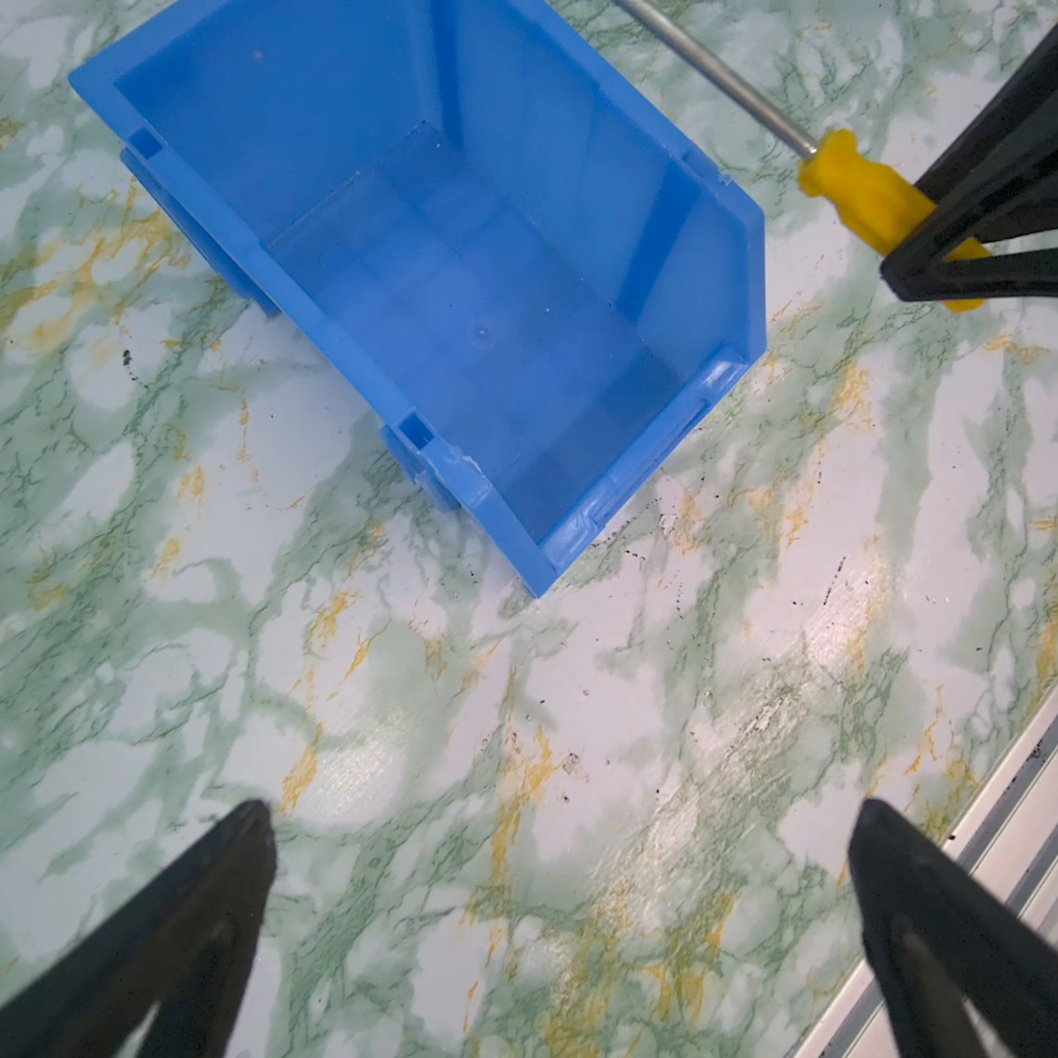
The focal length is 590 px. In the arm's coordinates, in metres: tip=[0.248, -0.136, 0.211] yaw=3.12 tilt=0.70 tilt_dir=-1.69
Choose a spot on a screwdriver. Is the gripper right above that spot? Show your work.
Screwdriver: at (877, 200)
Where the gripper would land: (499, 714)
Gap right in the picture ≈ 0.100 m
Gap up in the picture ≈ 0.143 m
Picture right, in the arm's axes = (cos(yaw), sin(yaw)) = (cos(3.12), sin(3.12)) = (-1.000, 0.022)
Picture up, in the arm's axes = (-sin(yaw), cos(yaw)) = (-0.022, -1.000)
Move = gap right × picture right + gap up × picture up = 0.100 × (-1.000, 0.022) + 0.143 × (-0.022, -1.000) = (-0.103, -0.141) m
Goal = tip + move = (0.248, -0.136) + (-0.103, -0.141) = (0.145, -0.277) m
Length of the move = √((-0.103)² + (-0.141)²) = 0.175 m
Lined up (within 0.02 m)? 0.175 ≥ 0.02, so no
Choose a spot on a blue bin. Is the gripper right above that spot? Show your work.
Blue bin: at (413, 167)
Where the gripper would land: (499, 714)
Gap right in the picture ≈ -0.051 m
Gap up in the picture ≈ 0.274 m
Picture right, in the arm's axes = (cos(yaw), sin(yaw)) = (cos(3.12), sin(3.12)) = (-1.000, 0.022)
Picture up, in the arm's axes = (-sin(yaw), cos(yaw)) = (-0.022, -1.000)
Move = gap right × picture right + gap up × picture up = -0.051 × (-1.000, 0.022) + 0.274 × (-0.022, -1.000) = (0.045, -0.275) m
Goal = tip + move = (0.248, -0.136) + (0.045, -0.275) = (0.293, -0.411) m
Length of the move = √(0.045² + (-0.275)²) = 0.279 m
Lined up (within 0.02 m)? 0.279 ≥ 0.02, so no
